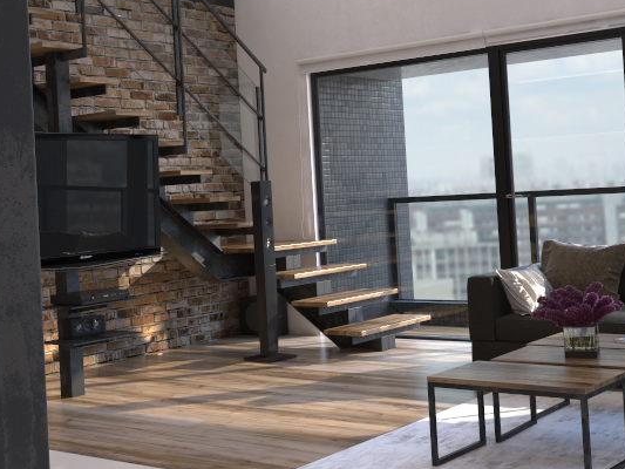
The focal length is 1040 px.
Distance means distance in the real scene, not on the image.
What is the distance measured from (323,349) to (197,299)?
121 centimetres

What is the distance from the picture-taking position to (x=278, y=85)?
822 centimetres

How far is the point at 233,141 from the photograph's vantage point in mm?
6948

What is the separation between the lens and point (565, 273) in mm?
6137

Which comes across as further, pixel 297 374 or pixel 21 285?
pixel 297 374

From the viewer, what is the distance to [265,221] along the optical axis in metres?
7.02

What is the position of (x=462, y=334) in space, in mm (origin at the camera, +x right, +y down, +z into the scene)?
(1061, 706, 7458)

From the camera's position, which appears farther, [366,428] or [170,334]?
[170,334]

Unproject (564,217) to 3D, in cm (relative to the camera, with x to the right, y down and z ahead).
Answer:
(167, -12, 696)

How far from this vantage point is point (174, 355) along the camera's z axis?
293 inches

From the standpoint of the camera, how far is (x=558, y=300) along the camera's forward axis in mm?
4492

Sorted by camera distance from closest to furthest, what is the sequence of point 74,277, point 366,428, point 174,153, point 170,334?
point 366,428, point 74,277, point 174,153, point 170,334

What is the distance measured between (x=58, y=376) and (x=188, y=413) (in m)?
1.70

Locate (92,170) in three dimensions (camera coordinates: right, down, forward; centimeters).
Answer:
(-127, -37, 596)

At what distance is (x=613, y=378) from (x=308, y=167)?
4.44m

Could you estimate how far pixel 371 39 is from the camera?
768 cm

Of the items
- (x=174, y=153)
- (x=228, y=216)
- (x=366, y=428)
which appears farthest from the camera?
(x=228, y=216)

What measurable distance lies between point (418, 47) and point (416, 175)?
93cm

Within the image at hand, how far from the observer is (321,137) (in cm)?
808

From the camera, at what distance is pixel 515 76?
7097 millimetres

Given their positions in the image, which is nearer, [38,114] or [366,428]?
[366,428]

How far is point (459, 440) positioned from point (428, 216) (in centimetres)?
320

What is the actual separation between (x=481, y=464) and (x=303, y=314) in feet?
11.5
